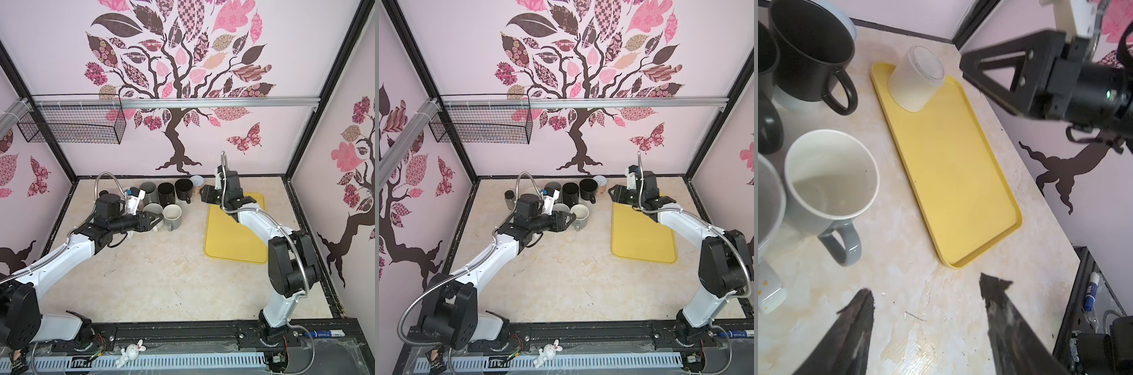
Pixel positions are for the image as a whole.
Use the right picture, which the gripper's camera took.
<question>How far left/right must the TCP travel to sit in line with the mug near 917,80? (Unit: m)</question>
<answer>0.013 m left</answer>
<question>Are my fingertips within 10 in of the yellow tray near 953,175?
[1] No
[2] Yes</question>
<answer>[1]</answer>
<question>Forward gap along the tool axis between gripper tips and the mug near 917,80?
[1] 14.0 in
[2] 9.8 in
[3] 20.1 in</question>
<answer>[1]</answer>
